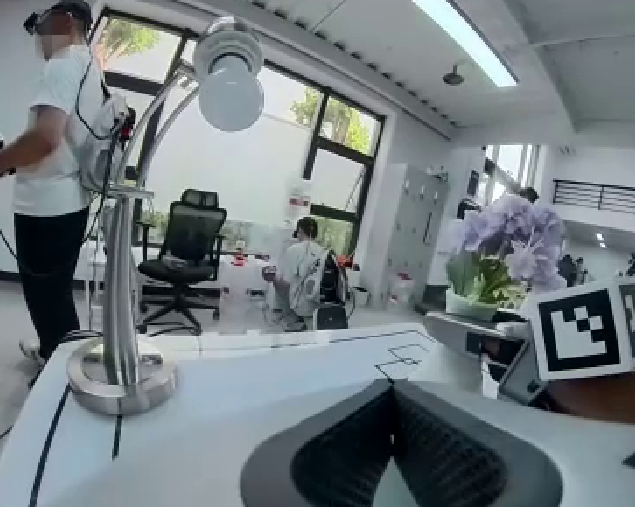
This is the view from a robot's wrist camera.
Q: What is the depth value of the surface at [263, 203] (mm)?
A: 3098 mm
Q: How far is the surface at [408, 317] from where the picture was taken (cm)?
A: 307.7 cm
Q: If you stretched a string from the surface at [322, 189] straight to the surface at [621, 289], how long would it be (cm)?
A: 342.1 cm
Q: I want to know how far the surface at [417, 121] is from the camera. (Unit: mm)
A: 3362 mm
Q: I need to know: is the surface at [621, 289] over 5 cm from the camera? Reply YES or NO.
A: YES
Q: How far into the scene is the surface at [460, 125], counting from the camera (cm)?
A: 347.5 cm
